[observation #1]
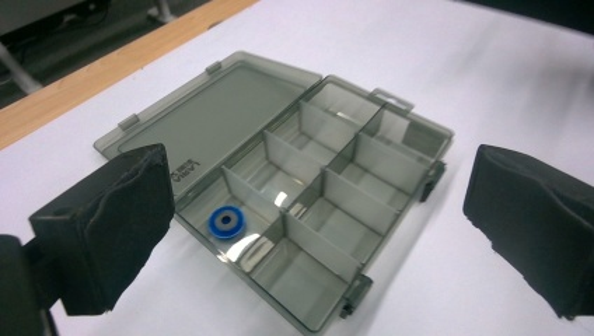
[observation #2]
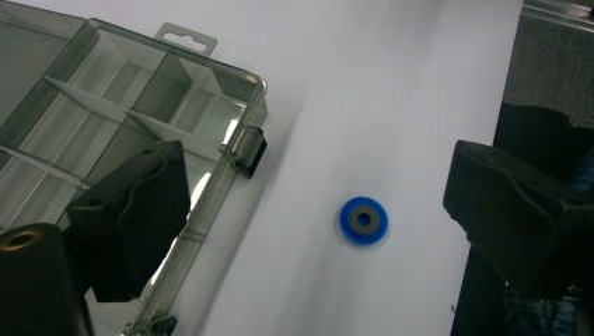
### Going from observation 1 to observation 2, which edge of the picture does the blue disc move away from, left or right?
left

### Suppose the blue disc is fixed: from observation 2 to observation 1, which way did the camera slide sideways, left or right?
right

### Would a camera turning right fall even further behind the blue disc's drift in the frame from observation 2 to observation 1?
yes

